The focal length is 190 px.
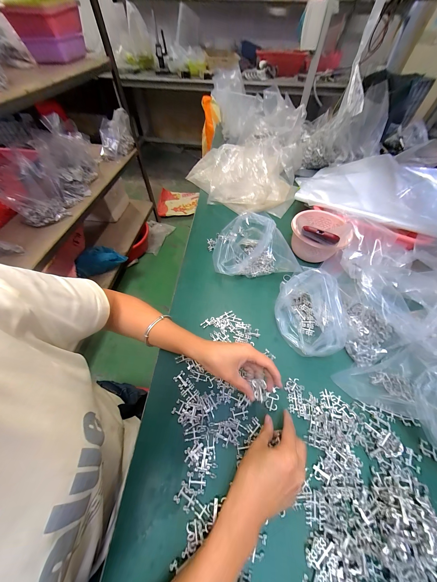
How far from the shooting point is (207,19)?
1495 millimetres

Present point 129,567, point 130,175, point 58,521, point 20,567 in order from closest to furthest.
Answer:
point 20,567 → point 58,521 → point 129,567 → point 130,175

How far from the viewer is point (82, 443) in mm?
193

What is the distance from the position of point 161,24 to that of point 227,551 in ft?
9.647

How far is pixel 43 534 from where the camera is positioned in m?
0.151

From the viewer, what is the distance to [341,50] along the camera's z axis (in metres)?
1.428

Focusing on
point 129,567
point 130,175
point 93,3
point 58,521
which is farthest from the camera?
point 130,175

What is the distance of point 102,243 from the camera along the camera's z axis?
1.335 metres

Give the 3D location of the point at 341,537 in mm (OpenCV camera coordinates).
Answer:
(156, 313, 246)

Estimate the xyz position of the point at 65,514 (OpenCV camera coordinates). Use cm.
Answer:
(-13.2, 19.3, 16.6)

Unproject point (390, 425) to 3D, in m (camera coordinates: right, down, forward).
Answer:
(0.292, 0.228, 0.328)

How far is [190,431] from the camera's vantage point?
12.38 inches

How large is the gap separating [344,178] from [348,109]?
6.74 inches

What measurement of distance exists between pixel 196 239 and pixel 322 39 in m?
0.948

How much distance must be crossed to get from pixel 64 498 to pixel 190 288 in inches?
15.16

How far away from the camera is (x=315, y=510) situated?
269 mm

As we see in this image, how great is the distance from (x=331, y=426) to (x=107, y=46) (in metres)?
1.876

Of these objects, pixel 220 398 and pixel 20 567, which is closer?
pixel 20 567

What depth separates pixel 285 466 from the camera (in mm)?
223

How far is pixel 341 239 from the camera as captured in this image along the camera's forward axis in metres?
0.452

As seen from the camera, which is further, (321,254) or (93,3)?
(93,3)

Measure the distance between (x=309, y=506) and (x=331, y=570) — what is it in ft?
0.169

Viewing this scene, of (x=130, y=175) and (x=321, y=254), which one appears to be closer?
(x=321, y=254)
